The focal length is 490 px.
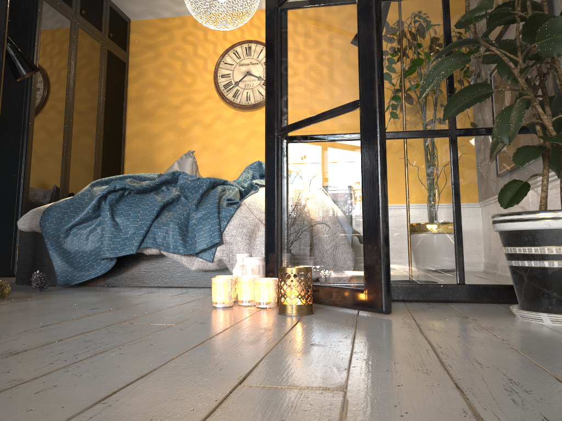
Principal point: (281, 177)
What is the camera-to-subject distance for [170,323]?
130 cm

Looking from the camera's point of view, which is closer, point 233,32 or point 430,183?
point 430,183

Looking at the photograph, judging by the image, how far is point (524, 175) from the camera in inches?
70.7

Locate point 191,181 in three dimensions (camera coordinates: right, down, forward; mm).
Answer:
(-506, 22, 2739)

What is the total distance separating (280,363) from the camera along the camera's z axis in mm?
842

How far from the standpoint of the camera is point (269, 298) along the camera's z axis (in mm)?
1590

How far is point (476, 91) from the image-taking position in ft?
4.96

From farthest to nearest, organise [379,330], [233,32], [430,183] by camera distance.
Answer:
[233,32] → [430,183] → [379,330]

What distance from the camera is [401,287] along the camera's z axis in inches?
71.1

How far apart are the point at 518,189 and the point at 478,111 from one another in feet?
1.59

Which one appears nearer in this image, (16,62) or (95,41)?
(16,62)

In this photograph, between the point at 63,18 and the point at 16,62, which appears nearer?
the point at 16,62

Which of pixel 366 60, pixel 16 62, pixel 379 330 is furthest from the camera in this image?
pixel 16 62

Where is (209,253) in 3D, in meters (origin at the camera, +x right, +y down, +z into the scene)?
(-0.34, 0.37, 2.33)

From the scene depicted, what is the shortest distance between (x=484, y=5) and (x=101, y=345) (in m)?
1.14

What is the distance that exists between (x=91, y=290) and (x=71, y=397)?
178 cm

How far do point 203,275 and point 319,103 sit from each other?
46.5 inches

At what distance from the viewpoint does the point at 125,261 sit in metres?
2.55

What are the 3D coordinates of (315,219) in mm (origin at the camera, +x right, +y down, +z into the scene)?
(122, 148, 1703)

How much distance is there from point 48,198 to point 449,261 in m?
3.13

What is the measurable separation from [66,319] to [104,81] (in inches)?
145

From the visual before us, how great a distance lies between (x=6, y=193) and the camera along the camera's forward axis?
139 inches

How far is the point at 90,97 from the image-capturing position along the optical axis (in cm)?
440
